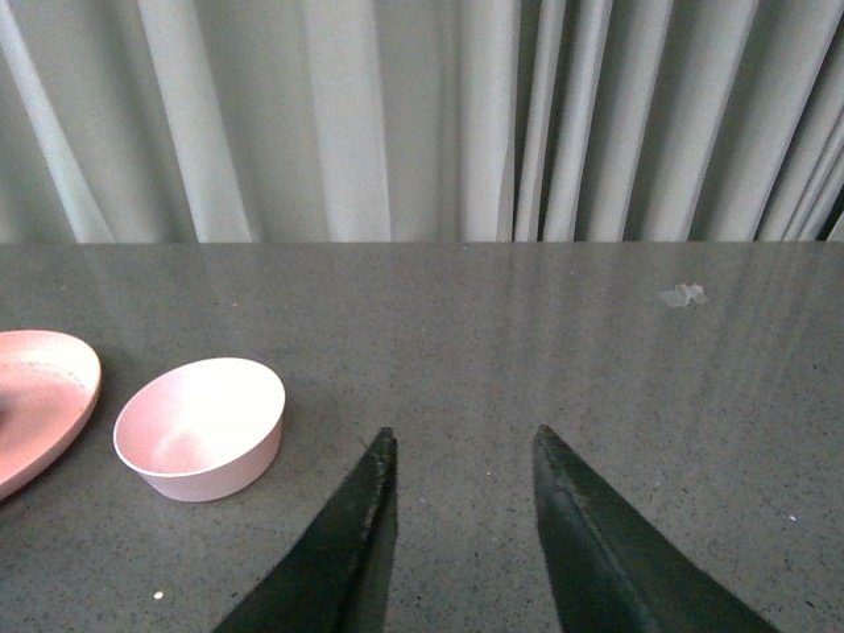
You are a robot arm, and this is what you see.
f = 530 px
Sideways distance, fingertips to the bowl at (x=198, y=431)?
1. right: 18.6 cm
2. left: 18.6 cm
2
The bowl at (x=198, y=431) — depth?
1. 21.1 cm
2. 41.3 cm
2
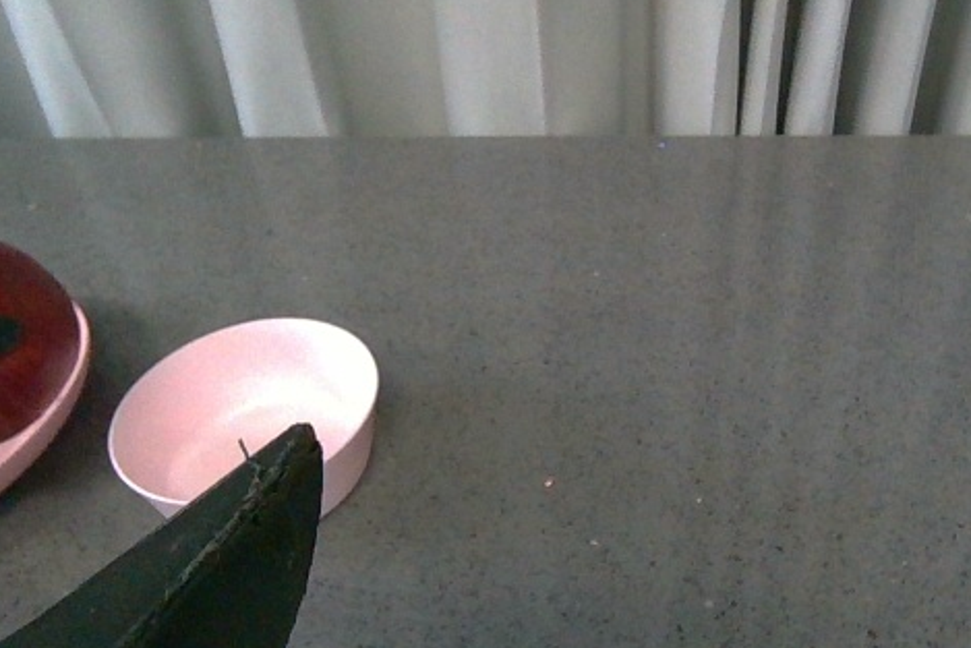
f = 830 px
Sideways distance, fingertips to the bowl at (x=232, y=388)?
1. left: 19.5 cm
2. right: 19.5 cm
1
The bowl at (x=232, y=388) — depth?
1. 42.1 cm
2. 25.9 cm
1
